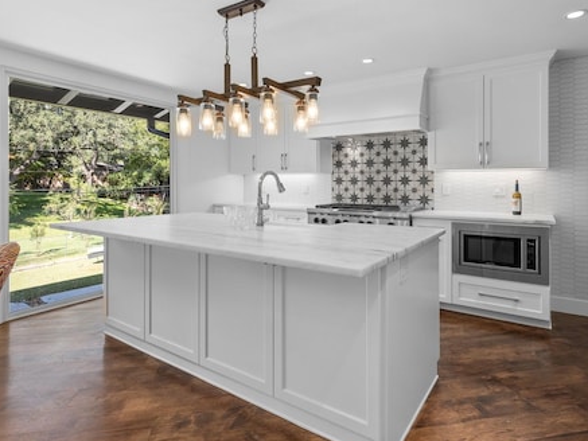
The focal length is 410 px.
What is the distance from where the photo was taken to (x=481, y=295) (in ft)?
11.9

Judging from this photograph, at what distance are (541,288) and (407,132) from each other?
6.37 feet

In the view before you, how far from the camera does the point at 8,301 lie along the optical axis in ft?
12.2

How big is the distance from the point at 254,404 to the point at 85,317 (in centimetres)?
226

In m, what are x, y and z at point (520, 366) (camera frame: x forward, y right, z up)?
(2.68, 1.51, -0.97)

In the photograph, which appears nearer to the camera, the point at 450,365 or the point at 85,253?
the point at 450,365

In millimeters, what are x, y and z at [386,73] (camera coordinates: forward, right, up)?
(4161, 950, 1500)

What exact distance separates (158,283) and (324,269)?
5.45 ft

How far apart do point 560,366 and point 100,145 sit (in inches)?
181

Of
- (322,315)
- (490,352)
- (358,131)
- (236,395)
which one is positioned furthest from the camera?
(358,131)

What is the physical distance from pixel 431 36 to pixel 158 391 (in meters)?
3.18

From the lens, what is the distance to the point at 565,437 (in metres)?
1.89

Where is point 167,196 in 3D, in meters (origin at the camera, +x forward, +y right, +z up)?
(5.24, -1.58, 0.30)

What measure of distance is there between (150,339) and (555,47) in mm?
3984

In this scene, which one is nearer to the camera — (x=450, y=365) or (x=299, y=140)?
(x=450, y=365)

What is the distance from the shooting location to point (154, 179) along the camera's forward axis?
508 cm

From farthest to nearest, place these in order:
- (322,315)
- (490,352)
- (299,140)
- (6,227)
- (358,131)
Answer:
(299,140)
(358,131)
(6,227)
(490,352)
(322,315)

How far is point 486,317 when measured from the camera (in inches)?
144

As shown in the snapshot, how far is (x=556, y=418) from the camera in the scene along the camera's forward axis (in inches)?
80.8

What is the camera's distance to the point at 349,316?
71.4 inches

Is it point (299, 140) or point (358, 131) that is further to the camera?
point (299, 140)

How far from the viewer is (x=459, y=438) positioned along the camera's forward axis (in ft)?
6.27

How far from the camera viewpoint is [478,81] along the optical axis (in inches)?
151
